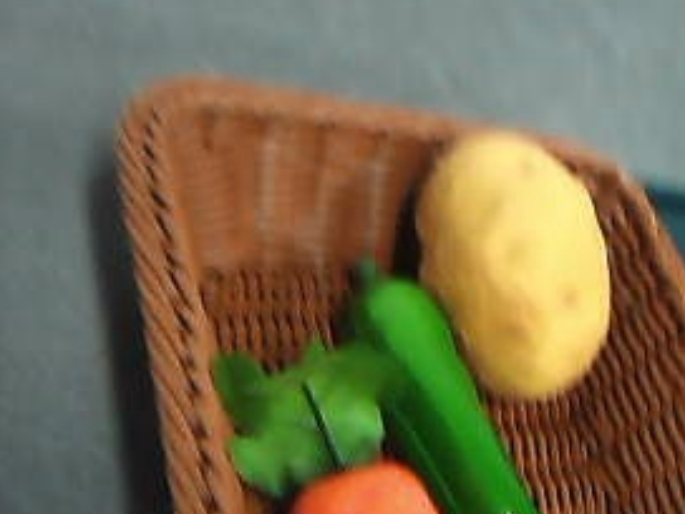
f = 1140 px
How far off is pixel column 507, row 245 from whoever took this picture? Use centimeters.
About 37.1 centimeters
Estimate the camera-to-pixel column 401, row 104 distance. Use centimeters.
About 51.9 centimeters
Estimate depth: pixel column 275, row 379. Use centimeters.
About 32.0 centimeters
